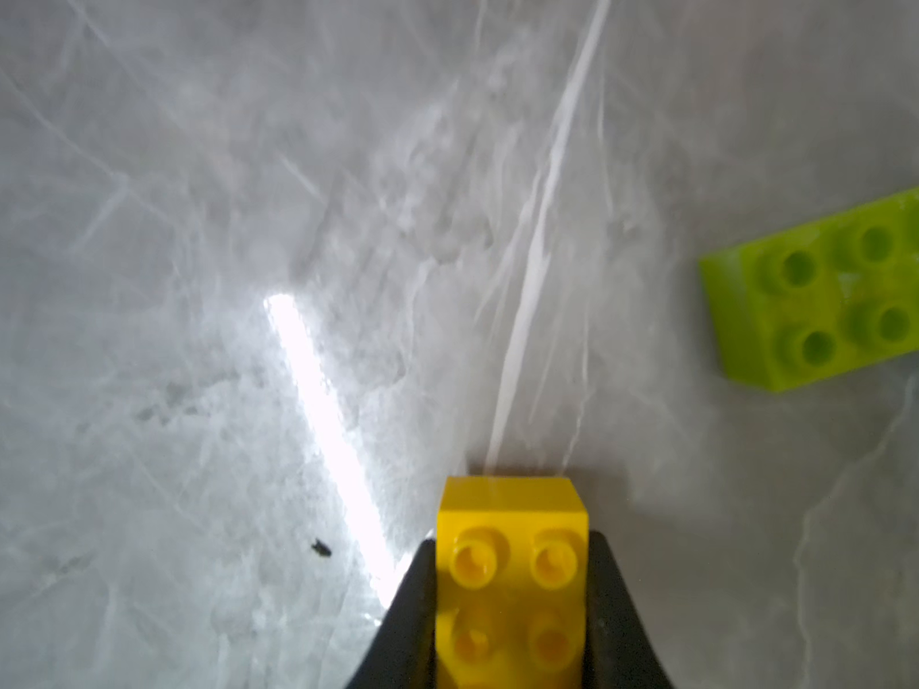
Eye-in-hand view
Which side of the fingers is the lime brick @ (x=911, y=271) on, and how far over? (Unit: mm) right by 92
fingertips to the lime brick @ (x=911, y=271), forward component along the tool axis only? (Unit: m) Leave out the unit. 0.020
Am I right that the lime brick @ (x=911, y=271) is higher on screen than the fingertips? yes
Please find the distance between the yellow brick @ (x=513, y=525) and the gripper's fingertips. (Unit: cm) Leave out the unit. 2.3
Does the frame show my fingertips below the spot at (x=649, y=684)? no
